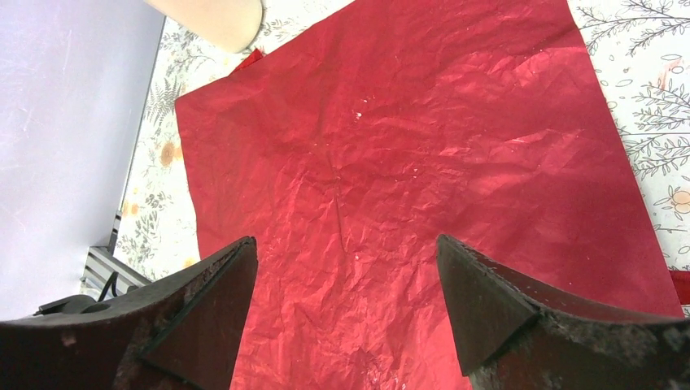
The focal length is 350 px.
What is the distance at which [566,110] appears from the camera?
0.296 m

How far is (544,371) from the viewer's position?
6.7 centimetres

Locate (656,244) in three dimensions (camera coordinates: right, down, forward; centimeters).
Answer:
(22.4, 3.4, 25.3)

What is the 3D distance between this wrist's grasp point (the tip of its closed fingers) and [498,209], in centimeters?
21.6

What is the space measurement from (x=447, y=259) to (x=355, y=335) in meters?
0.275

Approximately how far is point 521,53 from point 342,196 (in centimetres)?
22.9

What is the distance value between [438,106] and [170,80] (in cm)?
53.9

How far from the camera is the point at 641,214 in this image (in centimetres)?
26.1

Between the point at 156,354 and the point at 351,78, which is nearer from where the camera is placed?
the point at 156,354

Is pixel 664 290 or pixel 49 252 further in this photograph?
pixel 49 252

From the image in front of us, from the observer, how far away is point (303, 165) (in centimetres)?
44.7

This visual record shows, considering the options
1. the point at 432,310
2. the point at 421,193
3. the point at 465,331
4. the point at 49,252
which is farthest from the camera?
the point at 49,252

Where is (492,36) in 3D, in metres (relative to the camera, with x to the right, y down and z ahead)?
(0.140, -0.158, 0.338)

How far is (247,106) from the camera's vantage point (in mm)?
513

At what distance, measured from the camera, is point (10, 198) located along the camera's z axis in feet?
2.100

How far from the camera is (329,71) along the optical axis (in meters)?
0.445

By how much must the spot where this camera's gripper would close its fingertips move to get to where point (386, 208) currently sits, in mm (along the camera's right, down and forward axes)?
(42, -8, 227)

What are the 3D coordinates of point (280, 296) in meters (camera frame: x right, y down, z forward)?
(-0.086, 0.123, 0.445)

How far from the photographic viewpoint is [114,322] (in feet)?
0.197

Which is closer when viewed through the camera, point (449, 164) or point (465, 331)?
point (465, 331)

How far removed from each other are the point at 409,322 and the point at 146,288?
0.301m

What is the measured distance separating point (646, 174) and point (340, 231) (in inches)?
11.03

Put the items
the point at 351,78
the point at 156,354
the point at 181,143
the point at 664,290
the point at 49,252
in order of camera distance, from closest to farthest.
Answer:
the point at 156,354, the point at 664,290, the point at 351,78, the point at 181,143, the point at 49,252

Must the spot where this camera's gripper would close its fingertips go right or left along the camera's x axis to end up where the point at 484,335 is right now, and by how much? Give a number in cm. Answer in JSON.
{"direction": "right", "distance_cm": 3.8}

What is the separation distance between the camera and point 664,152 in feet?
0.851

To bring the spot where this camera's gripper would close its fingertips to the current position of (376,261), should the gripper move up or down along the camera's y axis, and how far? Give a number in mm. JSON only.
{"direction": "down", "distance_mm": 48}

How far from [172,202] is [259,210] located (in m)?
0.226
